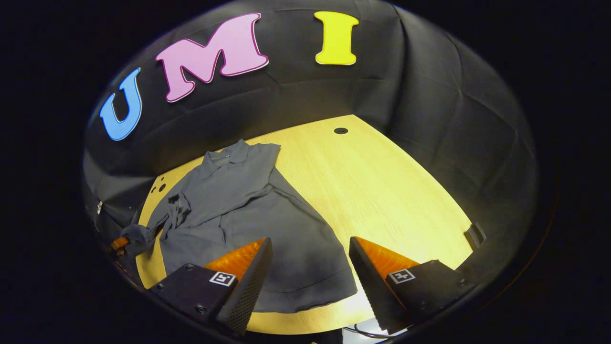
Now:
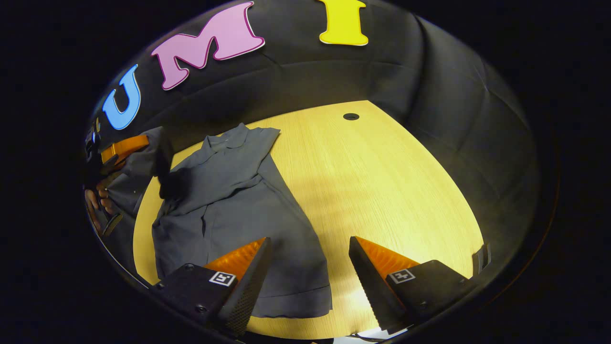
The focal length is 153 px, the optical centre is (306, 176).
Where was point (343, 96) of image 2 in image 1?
[333, 111]
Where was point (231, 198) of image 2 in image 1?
[246, 207]
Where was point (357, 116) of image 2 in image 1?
[346, 130]
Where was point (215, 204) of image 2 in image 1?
[231, 214]
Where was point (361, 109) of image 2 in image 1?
[349, 123]
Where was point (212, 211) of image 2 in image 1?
[229, 220]
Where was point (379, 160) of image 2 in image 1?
[371, 167]
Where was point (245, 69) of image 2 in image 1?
[248, 87]
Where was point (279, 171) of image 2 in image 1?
[287, 181]
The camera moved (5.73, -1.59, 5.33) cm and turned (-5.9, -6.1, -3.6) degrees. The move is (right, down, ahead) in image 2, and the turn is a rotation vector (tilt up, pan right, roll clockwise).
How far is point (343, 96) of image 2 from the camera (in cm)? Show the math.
In image 1: (333, 111)
Lens distortion: too large to triangulate
Estimated depth: about 52.9 cm
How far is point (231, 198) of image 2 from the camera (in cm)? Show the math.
In image 1: (246, 207)
Lens distortion: too large to triangulate
Estimated depth: about 31.7 cm
